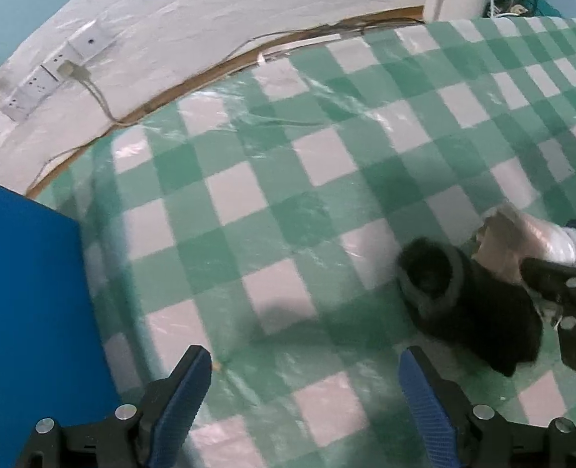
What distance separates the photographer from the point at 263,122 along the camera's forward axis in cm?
19.8

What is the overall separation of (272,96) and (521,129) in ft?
0.629

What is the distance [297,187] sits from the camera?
0.187m

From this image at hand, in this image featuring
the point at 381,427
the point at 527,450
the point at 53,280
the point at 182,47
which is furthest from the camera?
the point at 182,47

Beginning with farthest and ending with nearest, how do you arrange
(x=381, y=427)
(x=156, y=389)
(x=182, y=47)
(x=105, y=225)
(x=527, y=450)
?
(x=182, y=47) > (x=105, y=225) > (x=381, y=427) > (x=156, y=389) > (x=527, y=450)

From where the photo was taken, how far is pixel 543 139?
0.577 feet

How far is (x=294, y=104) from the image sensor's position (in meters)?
0.198

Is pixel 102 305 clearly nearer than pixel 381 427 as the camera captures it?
No

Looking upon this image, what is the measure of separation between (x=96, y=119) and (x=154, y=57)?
239 mm

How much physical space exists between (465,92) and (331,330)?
0.659ft

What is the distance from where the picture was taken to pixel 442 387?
75 millimetres

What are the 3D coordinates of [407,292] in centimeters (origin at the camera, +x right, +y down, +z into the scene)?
(6.3, 3.0, 15.2)

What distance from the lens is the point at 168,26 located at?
0.548m

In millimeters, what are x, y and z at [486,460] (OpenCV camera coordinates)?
(45, 50, 44)

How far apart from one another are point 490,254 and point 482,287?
26mm

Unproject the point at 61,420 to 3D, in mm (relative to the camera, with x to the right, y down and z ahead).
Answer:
(-121, 92, 105)

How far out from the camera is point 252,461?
0.132 metres

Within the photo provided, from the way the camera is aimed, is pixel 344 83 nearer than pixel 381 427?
No

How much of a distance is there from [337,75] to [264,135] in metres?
0.070

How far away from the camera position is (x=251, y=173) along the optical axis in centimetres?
19.2

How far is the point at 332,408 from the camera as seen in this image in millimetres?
143

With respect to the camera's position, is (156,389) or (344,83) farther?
(344,83)

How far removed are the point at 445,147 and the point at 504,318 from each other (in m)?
0.121
